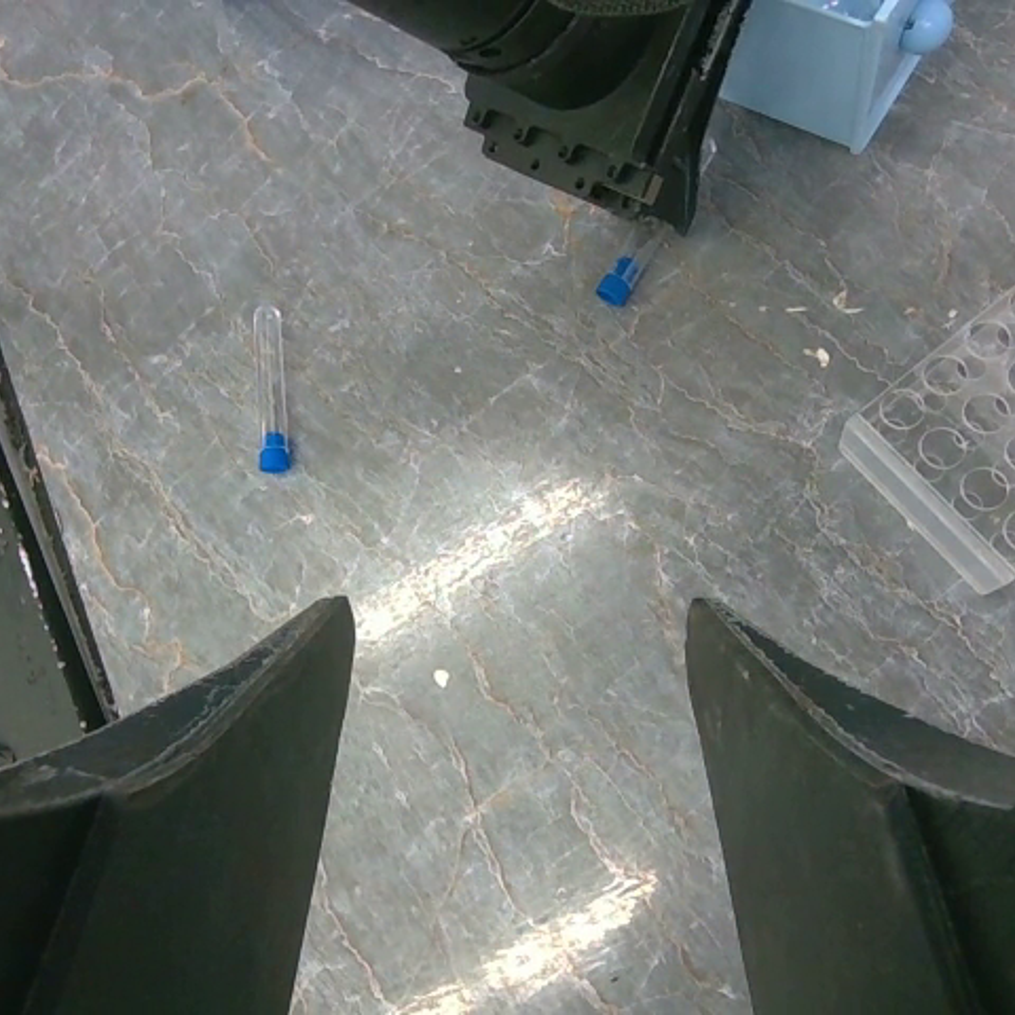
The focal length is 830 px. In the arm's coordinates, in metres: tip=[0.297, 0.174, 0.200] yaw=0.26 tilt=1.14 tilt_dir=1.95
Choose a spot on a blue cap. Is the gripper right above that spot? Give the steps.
Blue cap: pixel (275, 459)
Going straight down, the gripper lands at: (640, 680)
Gap right in the image ≈ -0.161 m
Gap up in the image ≈ 0.102 m
Image right, in the arm's axes = (cos(yaw), sin(yaw)) = (cos(0.26), sin(0.26)) = (0.966, 0.257)
Image up, in the arm's axes = (-sin(yaw), cos(yaw)) = (-0.257, 0.966)
Move = gap right × image right + gap up × image up = -0.161 × (0.966, 0.257) + 0.102 × (-0.257, 0.966) = (-0.182, 0.057) m
New position = tip + move = (0.297, 0.174) + (-0.182, 0.057) = (0.115, 0.231) m
Distance to move = √((-0.182)² + 0.057²) = 0.191 m
Lined up (within 0.02 m)? 0.191 ≥ 0.02, so no
